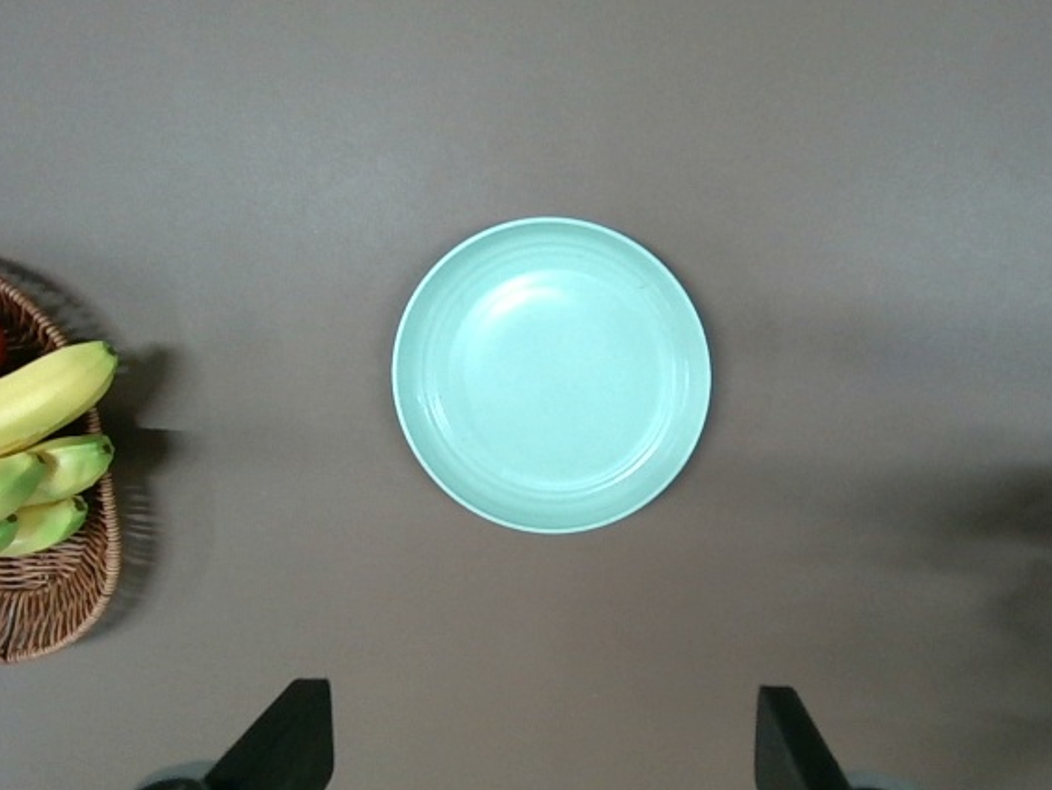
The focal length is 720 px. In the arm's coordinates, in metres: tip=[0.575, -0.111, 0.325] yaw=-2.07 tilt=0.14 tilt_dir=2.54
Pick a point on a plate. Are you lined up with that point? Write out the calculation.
Plate: pixel (552, 377)
Going straight down, the gripper lands at: (581, 438)
Gap right in the picture ~ -0.018 m
Gap up in the picture ~ 0.041 m
Picture right, in the arm's axes = (cos(yaw), sin(yaw)) = (cos(-2.07), sin(-2.07)) = (-0.479, -0.878)
Picture up, in the arm's axes = (-sin(yaw), cos(yaw)) = (0.878, -0.479)
Move = gap right * picture right + gap up * picture up = -0.018 * (-0.479, -0.878) + 0.041 * (0.878, -0.479) = (0.045, -0.004) m
Goal = tip + move = (0.575, -0.111) + (0.045, -0.004) = (0.620, -0.115) m
Length of the move = sqrt(0.045**2 + (-0.004)**2) = 0.045 m
Lined up (within 0.02 m)? 0.045 >= 0.02, so no
